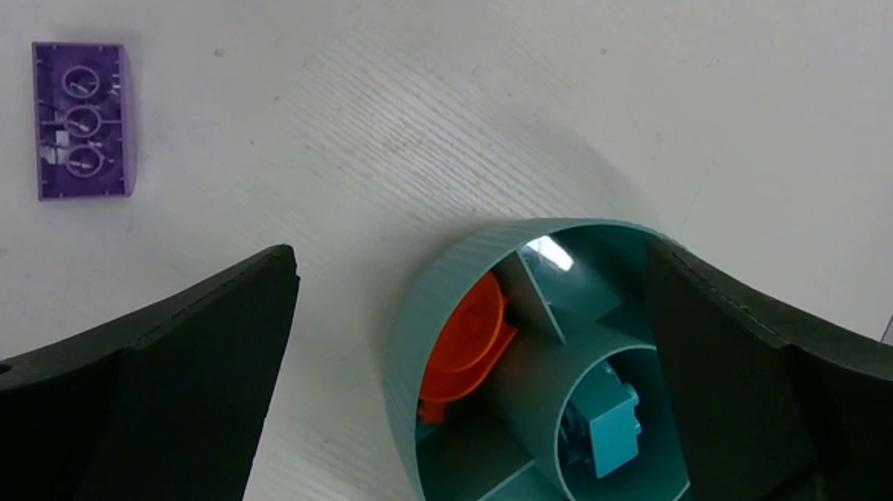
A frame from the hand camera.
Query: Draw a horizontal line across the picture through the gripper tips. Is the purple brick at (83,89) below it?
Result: no
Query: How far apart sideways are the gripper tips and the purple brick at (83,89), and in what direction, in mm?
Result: 160 millimeters to the left
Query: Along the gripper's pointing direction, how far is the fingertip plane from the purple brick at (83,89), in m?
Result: 0.103 meters
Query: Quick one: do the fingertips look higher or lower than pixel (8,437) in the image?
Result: higher
